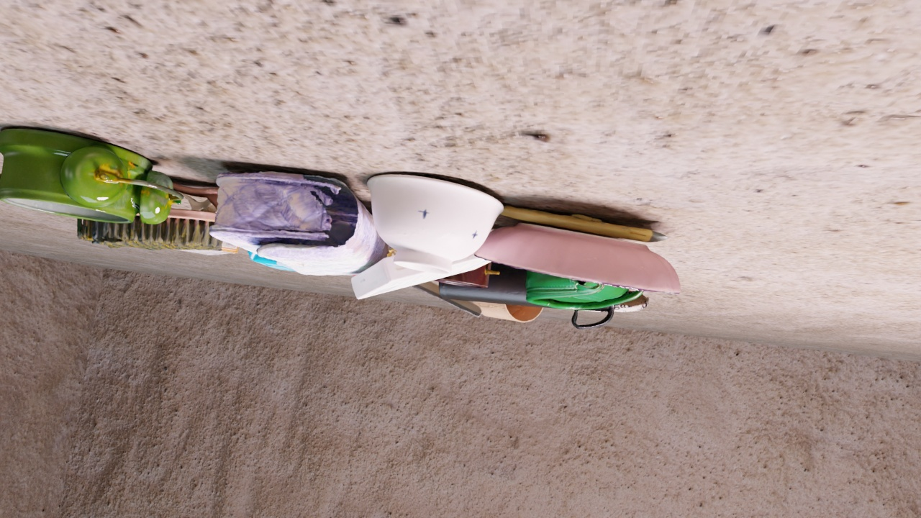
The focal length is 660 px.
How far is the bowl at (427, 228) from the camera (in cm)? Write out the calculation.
Edges: (369, 190), (503, 206)
Real size ≈ 11.4 cm
Size in pixels = sqrt((503 - 369)^2 + (206 - 190)^2) = 135 px
Distance from the camera = focal length * real size / size in pixels = 660 * 11.4 / 135 = 55.7 cm
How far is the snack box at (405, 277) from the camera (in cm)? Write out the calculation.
Edges: (353, 291), (487, 260)
Real size ≈ 14.4 cm
Size in pixels = sqrt((487 - 353)^2 + (291 - 260)^2) = 138 px
Distance from the camera = focal length * real size / size in pixels = 660 * 14.4 / 138 = 68.9 cm
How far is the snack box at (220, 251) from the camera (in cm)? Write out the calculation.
Edges: (175, 249), (232, 245)
Real size ≈ 10.2 cm
Size in pixels = sqrt((232 - 175)^2 + (249 - 245)^2) = 57 px
Distance from the camera = focal length * real size / size in pixels = 660 * 10.2 / 57 = 118.1 cm
